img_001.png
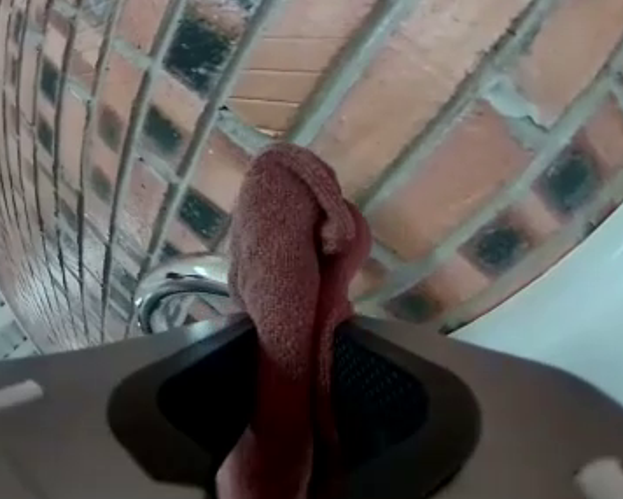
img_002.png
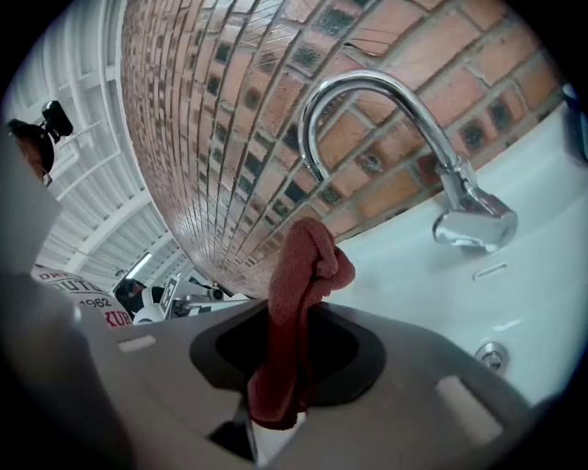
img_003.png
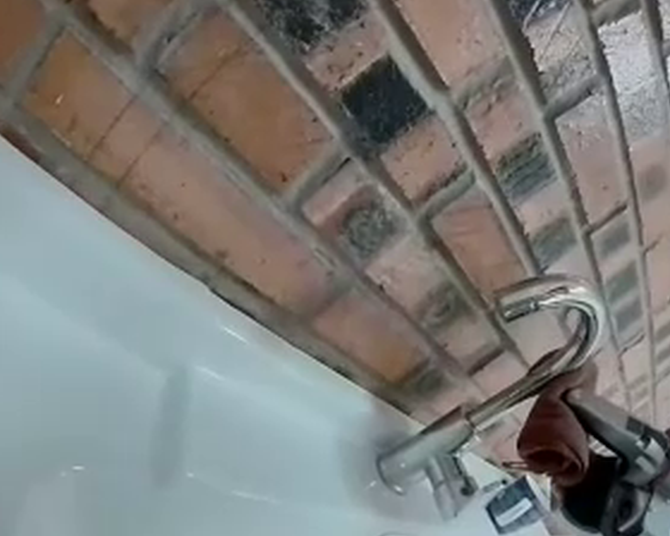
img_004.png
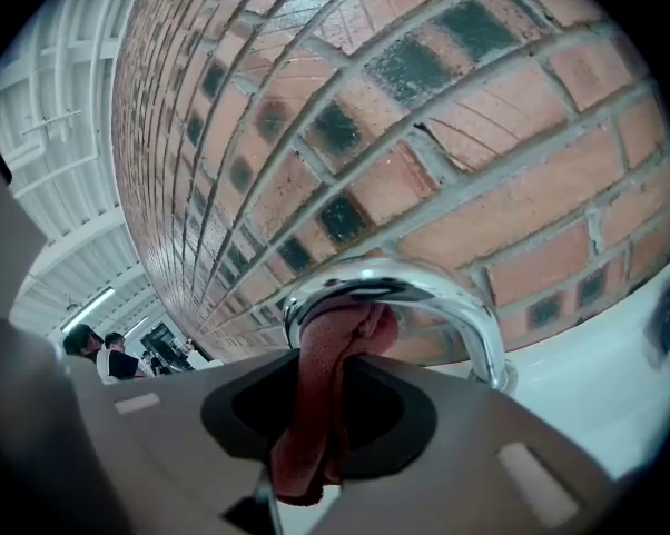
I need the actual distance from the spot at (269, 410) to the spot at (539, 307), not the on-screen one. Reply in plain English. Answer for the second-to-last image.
Straight line: 21 cm.

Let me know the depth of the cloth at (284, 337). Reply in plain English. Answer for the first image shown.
Somewhere near 9 cm.

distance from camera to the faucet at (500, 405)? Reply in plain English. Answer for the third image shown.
29 cm, roughly.

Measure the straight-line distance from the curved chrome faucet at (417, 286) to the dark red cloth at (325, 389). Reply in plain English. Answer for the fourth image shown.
Roughly 7 cm.

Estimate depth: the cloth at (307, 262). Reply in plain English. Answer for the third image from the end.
Approximately 10 cm.

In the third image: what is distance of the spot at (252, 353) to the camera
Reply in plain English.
Estimated at 28 cm.

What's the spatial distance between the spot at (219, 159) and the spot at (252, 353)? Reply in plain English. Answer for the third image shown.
My estimate is 14 cm.

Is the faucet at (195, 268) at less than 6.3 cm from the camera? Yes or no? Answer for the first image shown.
No

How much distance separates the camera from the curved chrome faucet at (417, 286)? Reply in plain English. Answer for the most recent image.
Maybe 7 cm.

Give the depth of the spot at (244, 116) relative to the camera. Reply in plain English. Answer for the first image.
The spot at (244, 116) sits about 15 cm away.

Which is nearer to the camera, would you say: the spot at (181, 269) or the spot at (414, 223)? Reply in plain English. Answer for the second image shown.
The spot at (414, 223) is nearer.

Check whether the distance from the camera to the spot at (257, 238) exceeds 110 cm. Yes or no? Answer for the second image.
No

